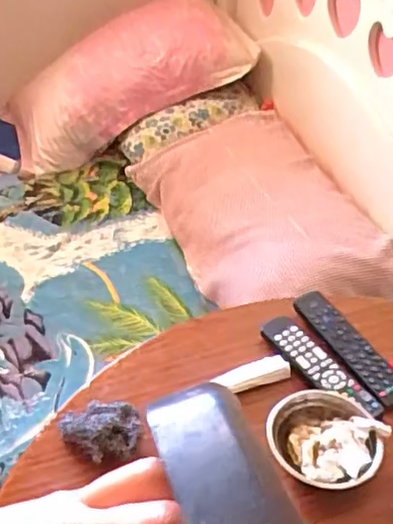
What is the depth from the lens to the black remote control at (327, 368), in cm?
79.6
